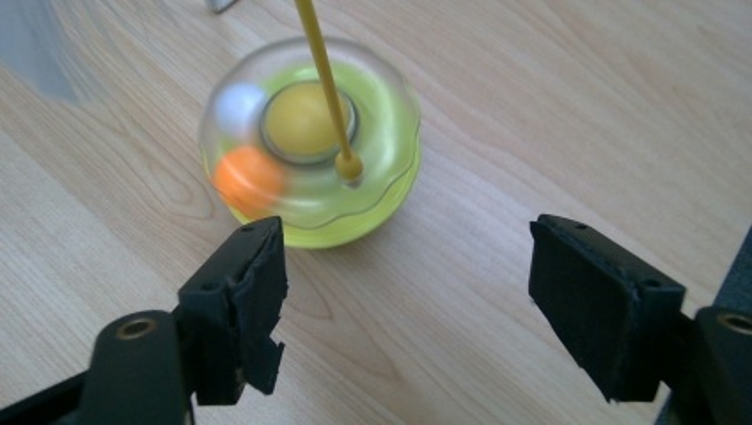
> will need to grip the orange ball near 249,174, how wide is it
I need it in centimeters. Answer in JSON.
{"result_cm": 2.5}
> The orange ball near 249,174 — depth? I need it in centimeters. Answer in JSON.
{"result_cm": 14.2}
